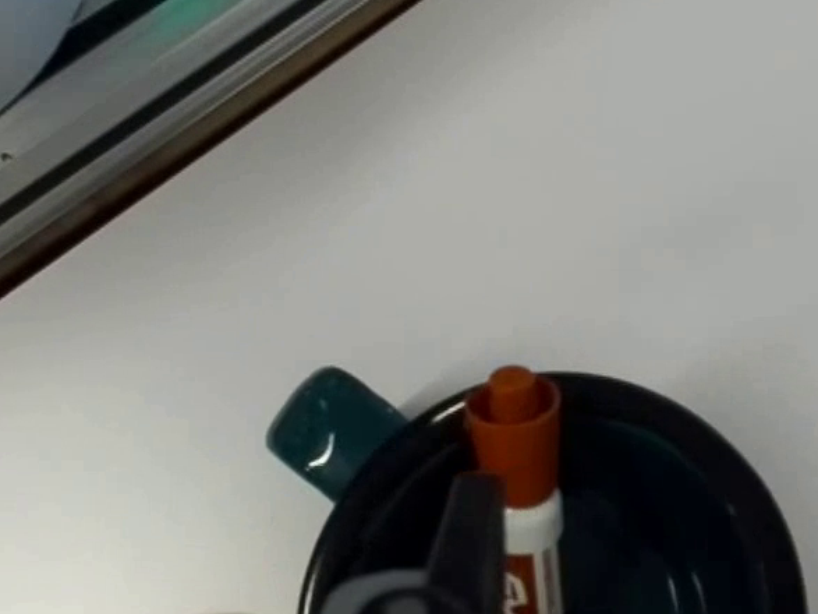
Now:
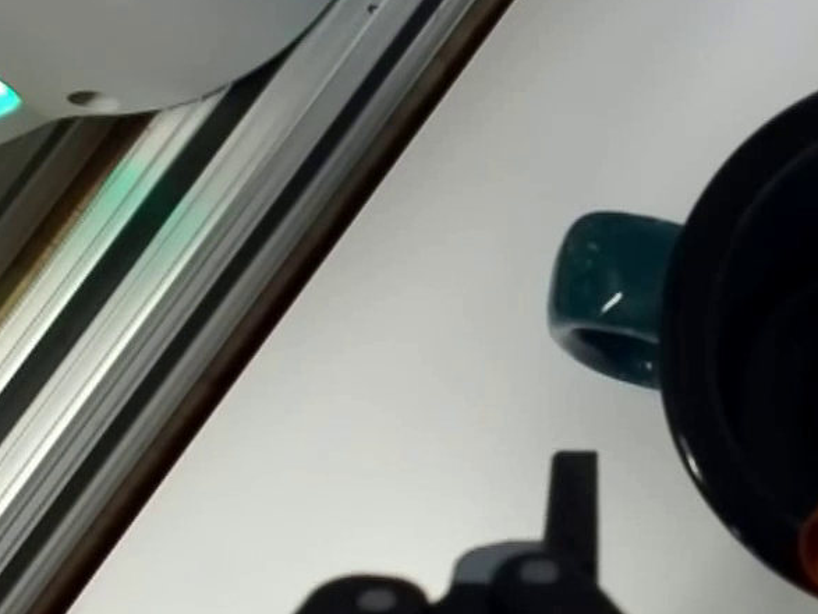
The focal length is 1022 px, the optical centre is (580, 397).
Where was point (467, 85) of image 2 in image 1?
[108, 238]
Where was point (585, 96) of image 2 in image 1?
[218, 286]
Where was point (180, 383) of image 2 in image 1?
out of view
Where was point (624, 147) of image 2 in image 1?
[239, 345]
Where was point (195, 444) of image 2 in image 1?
out of view
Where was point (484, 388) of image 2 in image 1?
[24, 543]
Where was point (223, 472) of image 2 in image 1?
out of view
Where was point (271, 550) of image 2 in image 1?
out of view
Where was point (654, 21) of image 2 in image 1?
[304, 235]
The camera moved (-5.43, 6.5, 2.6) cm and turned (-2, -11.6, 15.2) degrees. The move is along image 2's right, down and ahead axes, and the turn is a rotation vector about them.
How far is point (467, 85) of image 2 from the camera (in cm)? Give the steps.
Match in image 1: (108, 238)
Lens distortion: small
Corrected for the turn = (108, 238) rotated by (2, 11.6, -15.2) degrees = (310, 309)
Shift in y = 309 - 85 = 224 px
Pixels from centre = 309 - 397 = -88 px
Depth = (focal length × move down - pixels from centre × move ahead) / shift = (1022 × 6.5 - (-88) × 2.6) / 224 = (6643 - (-228.8)) / 224 = 6871.8 / 224 = 30.7 cm
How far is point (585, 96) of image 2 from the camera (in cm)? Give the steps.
Match in image 1: (218, 286)
Lens distortion: small
Corrected for the turn = (218, 286) rotated by (2, 11.6, -15.2) degrees = (415, 324)
Shift in y = 324 - 96 = 228 px
Pixels from centre = 324 - 397 = -73 px
Depth = (focal length × move down - pixels from centre × move ahead) / shift = (1022 × 6.5 - (-73) × 2.6) / 228 = (6643 - (-189.8)) / 228 = 6832.8 / 228 = 30.0 cm
